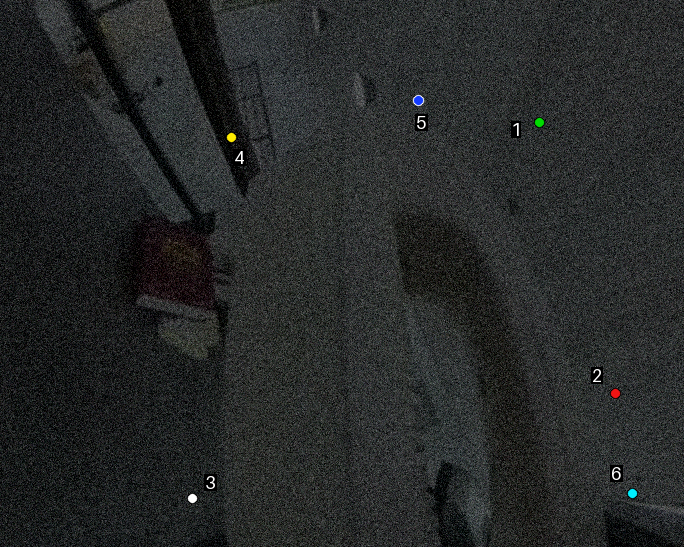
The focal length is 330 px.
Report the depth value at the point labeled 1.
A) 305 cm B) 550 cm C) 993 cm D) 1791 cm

A)

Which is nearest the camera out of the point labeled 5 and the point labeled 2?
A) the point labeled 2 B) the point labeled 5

A)

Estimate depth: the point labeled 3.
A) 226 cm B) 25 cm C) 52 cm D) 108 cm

C)

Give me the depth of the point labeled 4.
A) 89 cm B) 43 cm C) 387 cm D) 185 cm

A)

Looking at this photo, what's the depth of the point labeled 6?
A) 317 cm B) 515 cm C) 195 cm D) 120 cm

C)

